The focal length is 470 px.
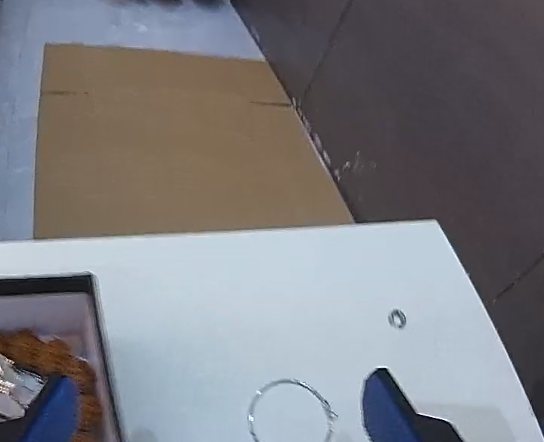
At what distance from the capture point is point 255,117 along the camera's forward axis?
1221 millimetres

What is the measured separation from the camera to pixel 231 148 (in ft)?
3.621

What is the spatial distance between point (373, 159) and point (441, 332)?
740 mm

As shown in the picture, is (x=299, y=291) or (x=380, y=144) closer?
(x=299, y=291)

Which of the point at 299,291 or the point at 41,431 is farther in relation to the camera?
the point at 299,291

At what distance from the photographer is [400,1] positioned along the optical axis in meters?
0.916

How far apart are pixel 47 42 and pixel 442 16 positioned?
1025mm

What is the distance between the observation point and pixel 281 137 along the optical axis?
120.0 cm

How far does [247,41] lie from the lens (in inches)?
59.67

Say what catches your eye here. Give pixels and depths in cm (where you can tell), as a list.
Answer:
- black box [114,415]: 16.2 cm
- thin wire bangle [290,421]
- cardboard [172,142]: 104.3 cm
- small ring [397,316]

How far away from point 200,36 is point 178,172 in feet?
2.197

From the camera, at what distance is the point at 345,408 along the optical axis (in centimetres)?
26.7

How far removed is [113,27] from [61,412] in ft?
4.738

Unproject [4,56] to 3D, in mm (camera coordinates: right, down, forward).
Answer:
(-701, -461, 1050)

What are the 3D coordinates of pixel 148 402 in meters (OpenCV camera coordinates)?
(-0.064, 0.095, 0.226)

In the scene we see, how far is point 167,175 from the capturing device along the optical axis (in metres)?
0.972

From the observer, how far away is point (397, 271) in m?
0.358

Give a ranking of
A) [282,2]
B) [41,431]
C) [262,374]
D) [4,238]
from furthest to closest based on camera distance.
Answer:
[282,2]
[4,238]
[262,374]
[41,431]
